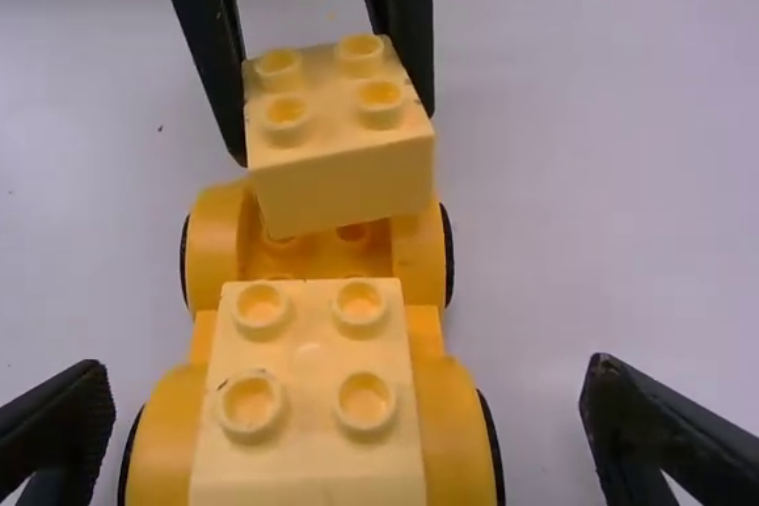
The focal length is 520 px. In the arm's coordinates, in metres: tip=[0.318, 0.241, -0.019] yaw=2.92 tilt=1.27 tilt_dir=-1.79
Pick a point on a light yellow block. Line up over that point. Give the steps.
Light yellow block: at (308, 417)
Spot straight below the gripper: (344, 385)
Gap right in the picture ≈ -0.005 m
Gap up in the picture ≈ -0.013 m
Picture right, in the arm's axes = (cos(yaw), sin(yaw)) = (cos(2.92), sin(2.92)) = (-0.976, 0.220)
Picture up, in the arm's axes = (-sin(yaw), cos(yaw)) = (-0.220, -0.976)
Move = gap right * picture right + gap up * picture up = -0.005 * (-0.976, 0.220) + (-0.013) * (-0.220, -0.976) = (0.008, 0.012) m
Goal = tip + move = (0.318, 0.241) + (0.008, 0.012) = (0.326, 0.253) m
Distance to move = sqrt(0.008^2 + 0.012^2) = 0.014 m
Lined up to begin with (within 0.02 m)? 0.014 < 0.02, so yes
